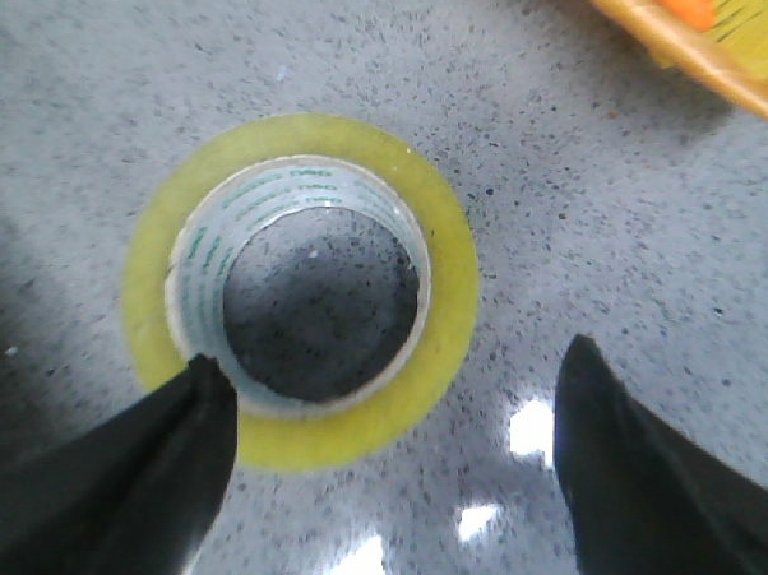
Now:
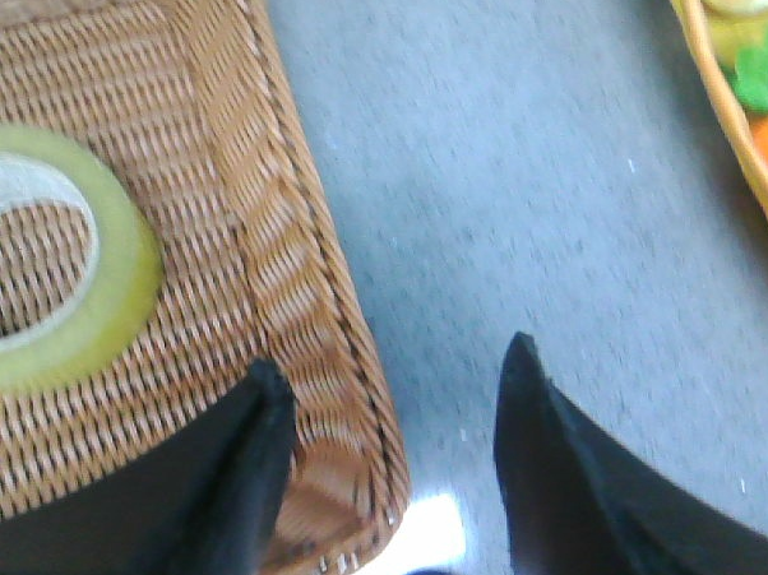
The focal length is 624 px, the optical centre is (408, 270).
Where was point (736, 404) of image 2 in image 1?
[554, 194]
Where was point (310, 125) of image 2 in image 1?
out of view
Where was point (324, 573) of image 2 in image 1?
out of view
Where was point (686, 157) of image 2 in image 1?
out of view
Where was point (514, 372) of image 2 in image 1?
on the gripper
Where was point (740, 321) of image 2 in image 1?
[528, 83]
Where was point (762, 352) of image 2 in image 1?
[570, 111]
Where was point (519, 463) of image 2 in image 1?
on the gripper
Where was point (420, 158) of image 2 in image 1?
[38, 50]
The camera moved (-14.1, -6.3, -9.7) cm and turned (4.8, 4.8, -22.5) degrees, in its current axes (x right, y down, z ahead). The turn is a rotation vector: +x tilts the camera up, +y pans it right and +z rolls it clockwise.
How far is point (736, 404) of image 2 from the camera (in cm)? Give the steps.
Match in image 1: (554, 194)
Lens distortion: small
Corrected for the turn = (554, 194) rotated by (-4.8, -4.8, 22.5) degrees = (508, 296)
Disparity in x = 508 − 736 = -228 px
Pixels from centre = 508 − 408 = 100 px
Depth = (focal length × move right − pixels from centre × move ahead) ÷ disparity = (624 × (-14.1) − 100 × (-9.7)) ÷ (-228) = (-8798.4 − (-970)) ÷ (-228) = -7828.4 ÷ (-228) = 34.3 cm
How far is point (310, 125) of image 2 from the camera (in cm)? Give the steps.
Match in image 1: out of view, so can't triangulate
Depth ≈ 35.2 cm
